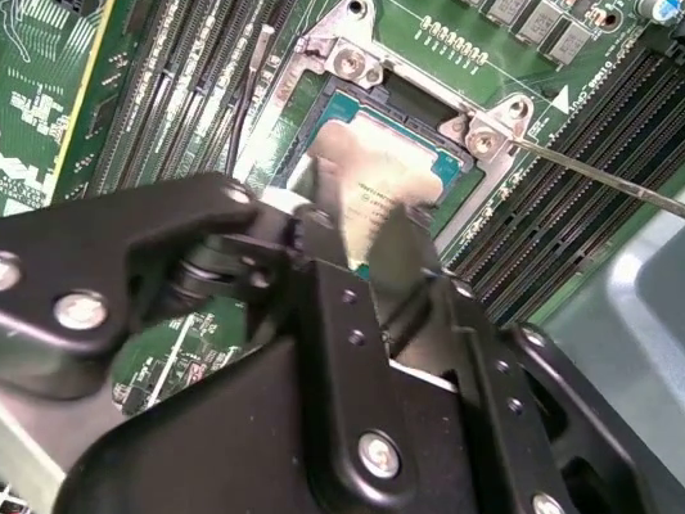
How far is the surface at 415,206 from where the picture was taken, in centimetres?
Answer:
From the viewpoint of this photo, the surface at 415,206 is 16.0 centimetres away.
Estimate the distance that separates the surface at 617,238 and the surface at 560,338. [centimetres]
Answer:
The real-world distance between the surface at 617,238 and the surface at 560,338 is approximately 4.1 centimetres.
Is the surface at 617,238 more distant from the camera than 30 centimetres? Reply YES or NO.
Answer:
NO
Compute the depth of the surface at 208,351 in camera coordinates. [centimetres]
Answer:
The camera is separated from the surface at 208,351 by 20.6 centimetres.
